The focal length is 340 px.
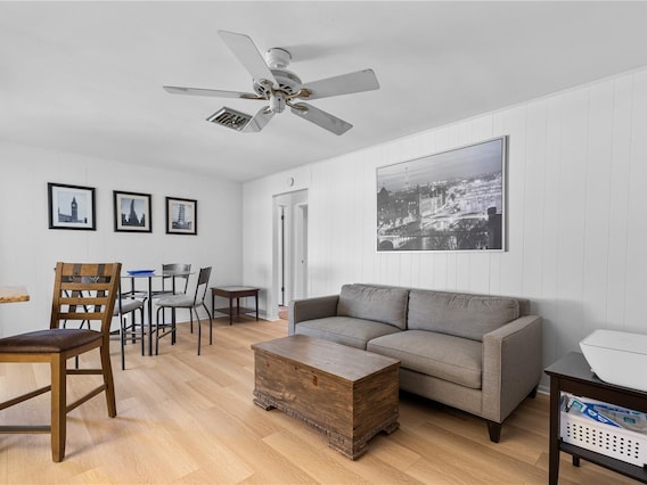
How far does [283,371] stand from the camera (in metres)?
2.21

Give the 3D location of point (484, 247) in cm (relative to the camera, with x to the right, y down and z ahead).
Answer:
(135, 4, 277)

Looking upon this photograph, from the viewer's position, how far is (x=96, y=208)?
4.34 m

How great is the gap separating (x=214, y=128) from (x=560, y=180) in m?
2.99

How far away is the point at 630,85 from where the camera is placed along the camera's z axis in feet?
6.90

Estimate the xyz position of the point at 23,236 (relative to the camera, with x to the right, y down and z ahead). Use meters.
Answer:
(-3.36, -0.07, 3.89)

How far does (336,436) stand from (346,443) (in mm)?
76

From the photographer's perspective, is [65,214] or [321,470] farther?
[65,214]

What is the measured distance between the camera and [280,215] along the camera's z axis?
5621mm

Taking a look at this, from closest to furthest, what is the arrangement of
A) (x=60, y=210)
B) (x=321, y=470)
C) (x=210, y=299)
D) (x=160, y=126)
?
(x=321, y=470) → (x=160, y=126) → (x=60, y=210) → (x=210, y=299)

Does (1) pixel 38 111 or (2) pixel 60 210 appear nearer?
(1) pixel 38 111

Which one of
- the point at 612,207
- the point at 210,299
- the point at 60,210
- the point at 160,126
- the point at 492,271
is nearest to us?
the point at 612,207

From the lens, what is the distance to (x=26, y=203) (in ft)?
12.8

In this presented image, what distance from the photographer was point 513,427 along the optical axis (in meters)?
2.06

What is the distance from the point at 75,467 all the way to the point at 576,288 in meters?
3.21

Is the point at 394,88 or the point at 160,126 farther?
the point at 160,126

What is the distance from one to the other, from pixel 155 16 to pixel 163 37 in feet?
0.54

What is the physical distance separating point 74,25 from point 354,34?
1444 mm

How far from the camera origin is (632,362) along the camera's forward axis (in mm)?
1302

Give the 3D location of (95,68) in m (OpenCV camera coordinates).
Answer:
(-1.45, -1.10, 2.19)

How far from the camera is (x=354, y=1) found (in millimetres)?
1555

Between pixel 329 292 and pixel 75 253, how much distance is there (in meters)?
3.14

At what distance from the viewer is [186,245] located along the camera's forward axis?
203 inches
